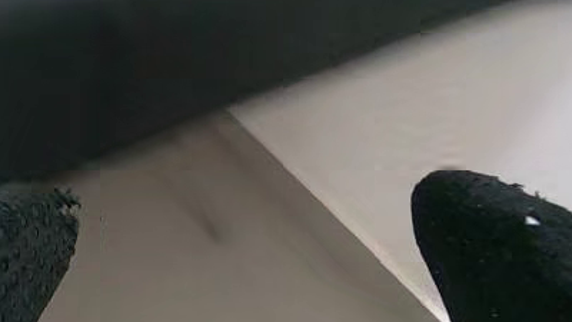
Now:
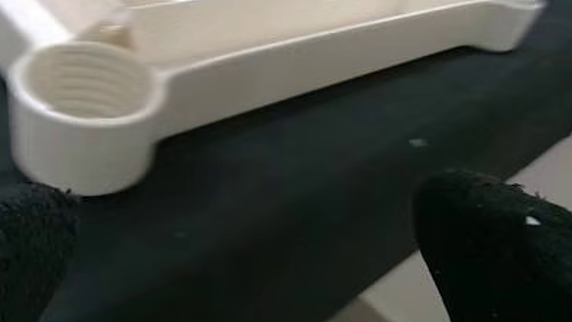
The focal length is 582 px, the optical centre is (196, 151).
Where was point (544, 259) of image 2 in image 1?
on the gripper
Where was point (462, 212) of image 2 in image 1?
on the gripper
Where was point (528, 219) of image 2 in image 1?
on the gripper
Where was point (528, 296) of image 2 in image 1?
on the gripper
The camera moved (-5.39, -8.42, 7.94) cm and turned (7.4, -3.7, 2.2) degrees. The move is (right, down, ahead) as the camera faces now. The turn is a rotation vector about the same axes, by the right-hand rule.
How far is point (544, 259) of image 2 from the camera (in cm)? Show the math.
Same point in image 1: it moves with the camera, so can't triangulate
Depth ≈ 7.0 cm
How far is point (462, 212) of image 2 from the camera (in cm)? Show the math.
Same point in image 1: it moves with the camera, so can't triangulate
Depth ≈ 8.8 cm
